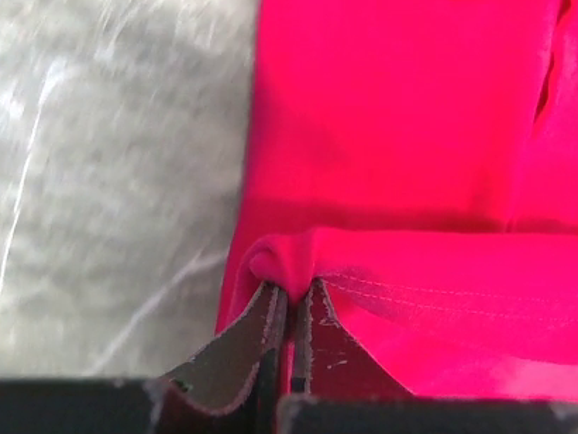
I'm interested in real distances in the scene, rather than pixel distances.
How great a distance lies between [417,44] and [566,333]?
11.4cm

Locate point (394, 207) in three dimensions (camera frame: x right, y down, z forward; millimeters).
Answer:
(40, -3, 208)

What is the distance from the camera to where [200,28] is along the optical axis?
0.559 feet

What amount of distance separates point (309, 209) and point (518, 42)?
99 mm

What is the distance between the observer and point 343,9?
0.590 ft

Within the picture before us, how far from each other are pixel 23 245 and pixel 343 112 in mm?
112

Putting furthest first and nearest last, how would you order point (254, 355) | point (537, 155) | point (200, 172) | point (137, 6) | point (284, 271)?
1. point (537, 155)
2. point (200, 172)
3. point (137, 6)
4. point (284, 271)
5. point (254, 355)

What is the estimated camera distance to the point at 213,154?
18.6 centimetres

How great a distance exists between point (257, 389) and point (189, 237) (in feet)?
0.399

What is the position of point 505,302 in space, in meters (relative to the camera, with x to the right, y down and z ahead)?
(0.073, 0.029, 0.182)

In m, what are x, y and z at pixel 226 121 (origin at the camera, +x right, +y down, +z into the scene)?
(-0.020, -0.031, 0.183)

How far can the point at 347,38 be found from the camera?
18.3cm

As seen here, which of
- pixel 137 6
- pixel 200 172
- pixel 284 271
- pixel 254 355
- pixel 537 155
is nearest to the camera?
pixel 254 355

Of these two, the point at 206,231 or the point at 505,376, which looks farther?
the point at 505,376

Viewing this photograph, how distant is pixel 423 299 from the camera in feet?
0.575

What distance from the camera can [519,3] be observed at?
0.640 ft

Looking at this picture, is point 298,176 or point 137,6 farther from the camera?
point 298,176

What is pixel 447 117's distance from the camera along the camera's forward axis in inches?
8.00

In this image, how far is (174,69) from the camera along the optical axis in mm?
172

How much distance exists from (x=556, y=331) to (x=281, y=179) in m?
0.109

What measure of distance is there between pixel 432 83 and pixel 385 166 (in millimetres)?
34

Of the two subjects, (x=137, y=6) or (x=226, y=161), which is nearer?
(x=137, y=6)

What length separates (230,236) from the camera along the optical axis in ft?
0.650
